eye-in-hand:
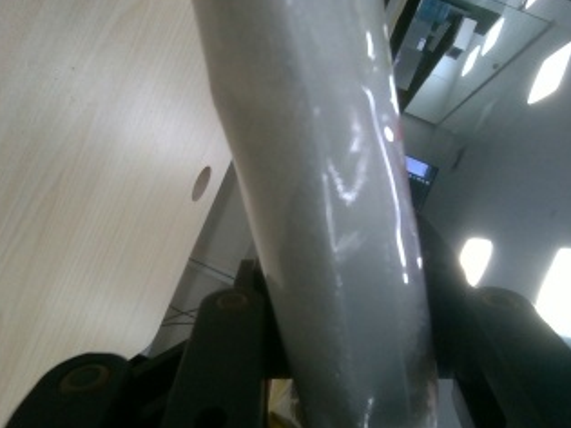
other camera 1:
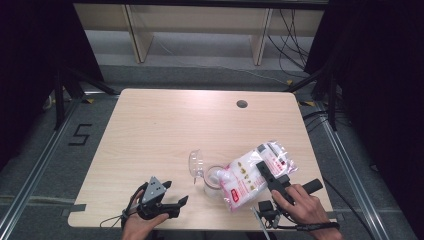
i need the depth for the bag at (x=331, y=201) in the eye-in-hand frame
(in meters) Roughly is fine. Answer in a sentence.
Looking through the camera, the bag at (x=331, y=201) in the eye-in-hand frame is about 0.06 m away.

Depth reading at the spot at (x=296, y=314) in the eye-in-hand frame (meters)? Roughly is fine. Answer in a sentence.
The camera depth at the spot at (x=296, y=314) in the eye-in-hand frame is 0.07 m.

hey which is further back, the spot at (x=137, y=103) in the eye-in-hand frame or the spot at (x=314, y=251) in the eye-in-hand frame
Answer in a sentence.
Of the spot at (x=137, y=103) in the eye-in-hand frame and the spot at (x=314, y=251) in the eye-in-hand frame, the one farther from the camera is the spot at (x=137, y=103) in the eye-in-hand frame.

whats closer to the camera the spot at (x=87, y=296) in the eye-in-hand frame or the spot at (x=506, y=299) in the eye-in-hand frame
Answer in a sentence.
In the comparison between the spot at (x=87, y=296) in the eye-in-hand frame and the spot at (x=506, y=299) in the eye-in-hand frame, the closer to the camera is the spot at (x=506, y=299) in the eye-in-hand frame.

